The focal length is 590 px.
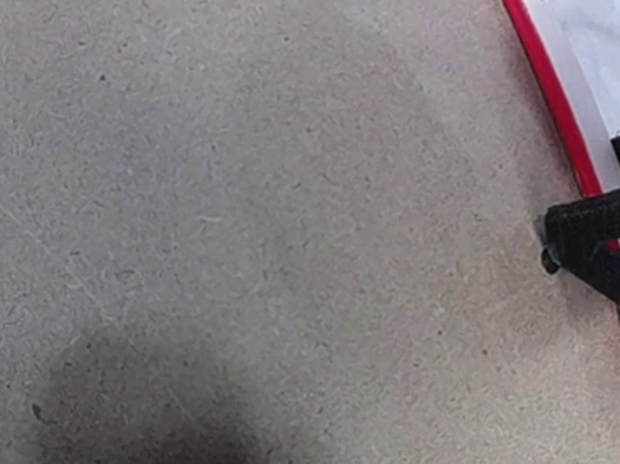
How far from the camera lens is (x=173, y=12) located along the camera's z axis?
12.0 centimetres

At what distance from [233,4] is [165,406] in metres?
0.088

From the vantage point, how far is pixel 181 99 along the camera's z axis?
0.381 ft

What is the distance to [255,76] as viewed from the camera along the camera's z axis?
12.5cm

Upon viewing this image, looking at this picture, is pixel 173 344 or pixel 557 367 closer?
pixel 173 344

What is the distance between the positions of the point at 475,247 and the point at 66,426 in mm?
100

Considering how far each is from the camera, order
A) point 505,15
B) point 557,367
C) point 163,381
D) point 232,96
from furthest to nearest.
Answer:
point 505,15, point 557,367, point 232,96, point 163,381

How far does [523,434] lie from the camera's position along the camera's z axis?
0.444ft

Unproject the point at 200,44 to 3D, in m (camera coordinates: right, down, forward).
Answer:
(-0.023, -0.040, 0.121)

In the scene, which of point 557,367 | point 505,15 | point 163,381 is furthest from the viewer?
point 505,15

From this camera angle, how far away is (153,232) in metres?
0.107

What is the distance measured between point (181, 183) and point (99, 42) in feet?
0.113

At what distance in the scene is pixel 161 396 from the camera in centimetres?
10.0

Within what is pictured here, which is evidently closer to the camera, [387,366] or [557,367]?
[387,366]

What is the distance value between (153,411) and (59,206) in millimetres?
40

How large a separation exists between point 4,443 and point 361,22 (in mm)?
123

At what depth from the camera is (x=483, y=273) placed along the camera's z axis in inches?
5.53

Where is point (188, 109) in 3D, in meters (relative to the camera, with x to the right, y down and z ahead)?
(-0.024, -0.025, 0.116)

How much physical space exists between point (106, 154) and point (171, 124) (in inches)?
0.58

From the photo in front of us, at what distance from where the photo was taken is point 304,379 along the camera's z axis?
0.113 metres

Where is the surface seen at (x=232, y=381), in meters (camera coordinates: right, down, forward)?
(-0.014, 0.028, 0.107)

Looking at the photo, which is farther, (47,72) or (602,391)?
(602,391)

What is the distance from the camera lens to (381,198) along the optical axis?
13.2cm
